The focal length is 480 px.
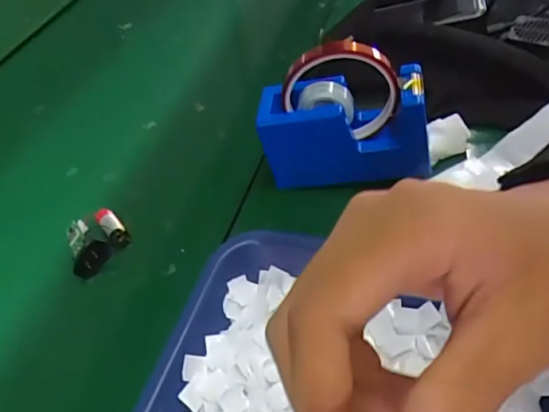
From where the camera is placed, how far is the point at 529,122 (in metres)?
0.414

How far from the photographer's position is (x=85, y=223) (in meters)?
0.403

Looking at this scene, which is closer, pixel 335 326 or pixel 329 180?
pixel 335 326

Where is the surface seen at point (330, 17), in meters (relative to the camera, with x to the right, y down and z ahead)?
(0.085, -0.285, 0.729)

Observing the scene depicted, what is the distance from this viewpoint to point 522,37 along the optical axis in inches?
16.97

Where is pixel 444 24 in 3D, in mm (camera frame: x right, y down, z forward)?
(161, -172, 456)

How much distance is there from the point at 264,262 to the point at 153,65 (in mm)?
401

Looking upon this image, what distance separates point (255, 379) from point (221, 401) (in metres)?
0.024

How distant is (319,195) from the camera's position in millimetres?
429

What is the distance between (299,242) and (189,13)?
100.4 centimetres

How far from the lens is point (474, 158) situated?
42.1 cm

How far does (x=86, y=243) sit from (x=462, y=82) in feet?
1.211

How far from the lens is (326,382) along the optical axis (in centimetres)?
12.0

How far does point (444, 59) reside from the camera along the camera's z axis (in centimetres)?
45.9

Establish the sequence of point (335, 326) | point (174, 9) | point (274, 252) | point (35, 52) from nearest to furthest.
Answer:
point (335, 326), point (274, 252), point (35, 52), point (174, 9)

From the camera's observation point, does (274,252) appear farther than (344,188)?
No

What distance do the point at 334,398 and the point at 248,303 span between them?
0.720 feet

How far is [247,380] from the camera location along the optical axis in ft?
0.980

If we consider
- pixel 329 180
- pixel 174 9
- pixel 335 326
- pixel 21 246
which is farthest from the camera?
pixel 174 9

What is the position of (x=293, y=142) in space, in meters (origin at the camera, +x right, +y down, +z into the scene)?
(0.016, -0.051, 0.385)

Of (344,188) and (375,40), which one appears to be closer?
(344,188)

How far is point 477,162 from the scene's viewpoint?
42.0 cm

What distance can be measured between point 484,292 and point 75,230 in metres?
0.347
